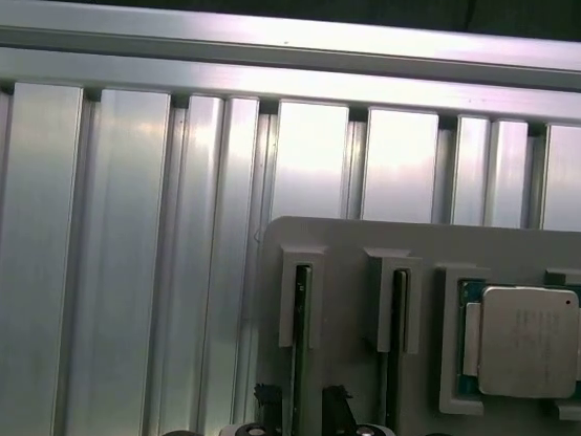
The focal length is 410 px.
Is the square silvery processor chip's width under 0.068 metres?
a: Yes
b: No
a
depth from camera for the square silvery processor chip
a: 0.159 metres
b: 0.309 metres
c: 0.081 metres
a
